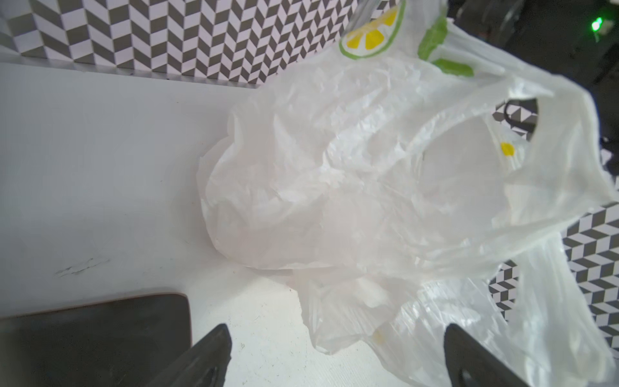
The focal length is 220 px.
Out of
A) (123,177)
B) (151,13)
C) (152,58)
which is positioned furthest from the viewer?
(152,58)

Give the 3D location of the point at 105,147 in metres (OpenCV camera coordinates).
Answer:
(-0.312, -0.080, 0.297)

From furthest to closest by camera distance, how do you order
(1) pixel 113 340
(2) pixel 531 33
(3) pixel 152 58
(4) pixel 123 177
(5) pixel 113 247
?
(3) pixel 152 58 > (4) pixel 123 177 > (5) pixel 113 247 > (1) pixel 113 340 > (2) pixel 531 33

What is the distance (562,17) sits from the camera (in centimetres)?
12.4

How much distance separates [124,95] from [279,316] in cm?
41.2

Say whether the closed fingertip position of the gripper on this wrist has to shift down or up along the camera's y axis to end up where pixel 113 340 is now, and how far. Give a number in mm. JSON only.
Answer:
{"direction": "down", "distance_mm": 70}

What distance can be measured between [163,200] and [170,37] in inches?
11.14

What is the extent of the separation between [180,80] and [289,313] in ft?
1.549

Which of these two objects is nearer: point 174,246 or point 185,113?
point 174,246

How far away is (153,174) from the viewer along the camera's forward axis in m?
0.314

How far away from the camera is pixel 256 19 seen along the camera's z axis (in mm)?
433

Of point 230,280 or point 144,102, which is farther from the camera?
point 144,102

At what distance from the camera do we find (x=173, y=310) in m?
0.247

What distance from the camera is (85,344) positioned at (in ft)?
0.671

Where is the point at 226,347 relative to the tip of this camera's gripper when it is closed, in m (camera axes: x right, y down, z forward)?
(-0.041, 0.000, -0.010)

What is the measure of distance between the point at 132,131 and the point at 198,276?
0.236 metres

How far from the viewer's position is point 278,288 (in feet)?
1.115

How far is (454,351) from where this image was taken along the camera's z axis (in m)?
0.080

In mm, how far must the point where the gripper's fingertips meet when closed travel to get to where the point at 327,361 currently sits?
288

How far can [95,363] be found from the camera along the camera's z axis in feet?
0.666

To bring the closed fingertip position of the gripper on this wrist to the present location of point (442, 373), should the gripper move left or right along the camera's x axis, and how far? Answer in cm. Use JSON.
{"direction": "right", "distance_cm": 7.7}

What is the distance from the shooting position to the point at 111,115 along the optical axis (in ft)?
1.063

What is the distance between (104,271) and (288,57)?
1.783 ft

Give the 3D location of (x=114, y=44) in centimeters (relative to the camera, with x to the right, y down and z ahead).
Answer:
(-34.6, -24.6, 34.4)

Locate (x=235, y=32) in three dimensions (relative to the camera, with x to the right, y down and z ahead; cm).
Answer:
(-19.2, -33.2, 42.9)

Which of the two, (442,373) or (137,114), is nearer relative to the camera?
(442,373)

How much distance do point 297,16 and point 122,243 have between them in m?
0.522
